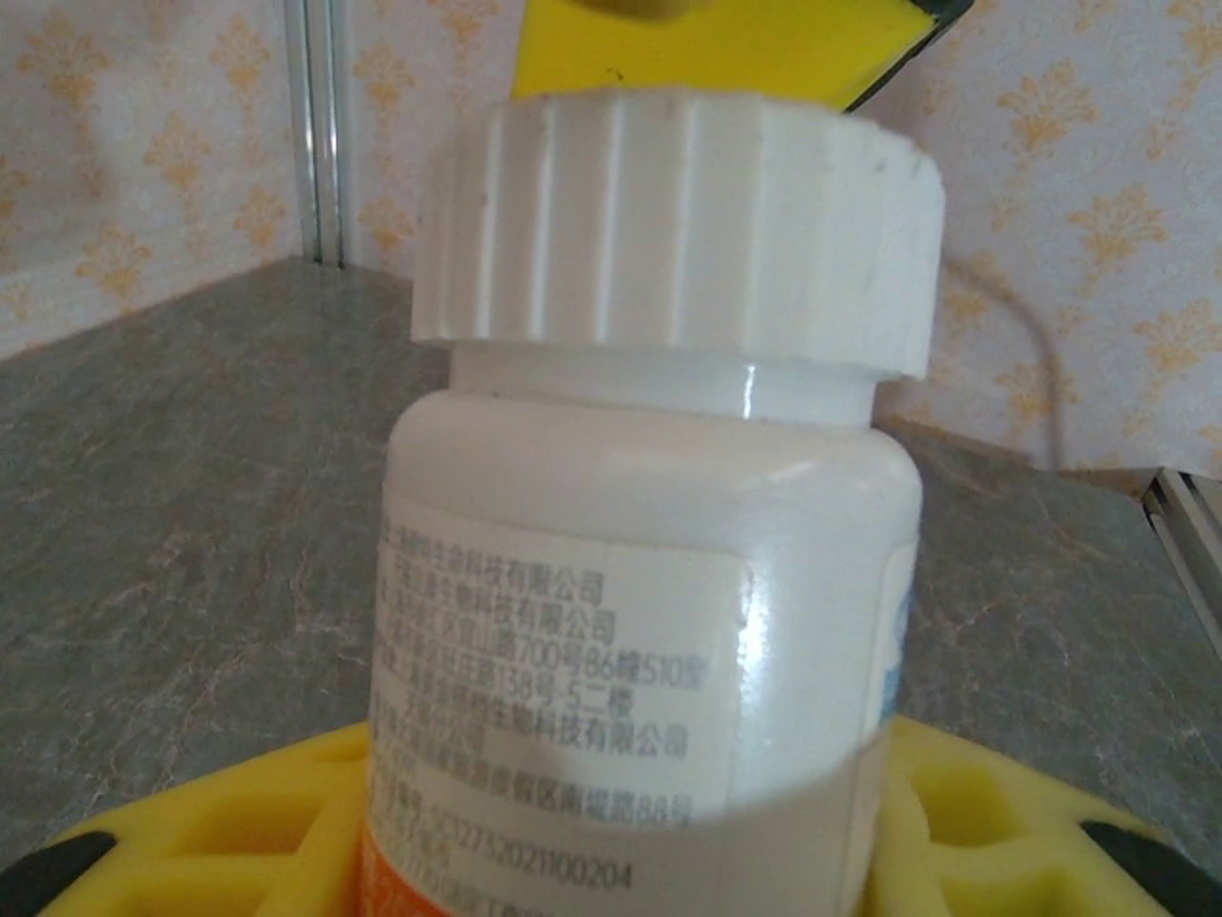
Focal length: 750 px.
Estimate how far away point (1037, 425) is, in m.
0.578
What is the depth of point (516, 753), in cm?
5.0
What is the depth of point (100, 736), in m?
0.263
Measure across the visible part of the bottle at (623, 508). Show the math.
Physical size ≈ 4.2 cm
Edge pixels: (384, 490), (917, 531)
Size in the image = √((917 − 384)² + (531 − 490)²) = 535 px
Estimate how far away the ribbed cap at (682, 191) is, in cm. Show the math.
Physical size ≈ 1.6 cm
Edge pixels: (671, 346), (690, 93)
Size in the image = √((690 − 671)² + (346 − 93)²) = 254 px
Depth = focal length × physical size ÷ size in the image = 750 × 1.6 ÷ 254 = 4.7 cm
